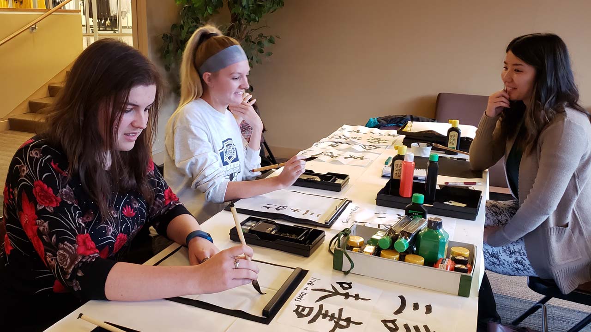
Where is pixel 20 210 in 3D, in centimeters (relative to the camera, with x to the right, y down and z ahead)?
(-63, 10, 107)

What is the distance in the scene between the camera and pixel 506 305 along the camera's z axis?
2396mm

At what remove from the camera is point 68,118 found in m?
1.09

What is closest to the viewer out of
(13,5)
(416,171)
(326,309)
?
(326,309)

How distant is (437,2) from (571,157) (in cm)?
294

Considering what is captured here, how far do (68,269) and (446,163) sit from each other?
6.00ft

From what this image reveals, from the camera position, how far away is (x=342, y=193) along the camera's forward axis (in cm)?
180

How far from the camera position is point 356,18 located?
14.7 feet

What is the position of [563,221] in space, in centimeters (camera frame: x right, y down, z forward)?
(101, 21, 176)

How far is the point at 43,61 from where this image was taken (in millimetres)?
3262

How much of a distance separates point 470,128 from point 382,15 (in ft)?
6.05

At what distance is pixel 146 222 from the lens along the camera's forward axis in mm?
1424

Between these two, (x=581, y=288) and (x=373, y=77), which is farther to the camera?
(x=373, y=77)

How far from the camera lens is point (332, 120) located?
4.88 metres

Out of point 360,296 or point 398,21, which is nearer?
point 360,296

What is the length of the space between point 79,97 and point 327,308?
739mm

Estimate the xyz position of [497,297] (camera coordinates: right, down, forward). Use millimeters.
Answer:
(1064, 696, 2475)

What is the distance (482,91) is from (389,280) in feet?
11.8

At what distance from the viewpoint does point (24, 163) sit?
3.54 feet

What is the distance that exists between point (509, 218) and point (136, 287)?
1.60 m

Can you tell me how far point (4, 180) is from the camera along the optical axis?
3.15 meters

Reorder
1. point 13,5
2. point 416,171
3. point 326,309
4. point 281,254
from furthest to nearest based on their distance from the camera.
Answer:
1. point 13,5
2. point 416,171
3. point 281,254
4. point 326,309

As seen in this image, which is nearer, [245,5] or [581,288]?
[581,288]
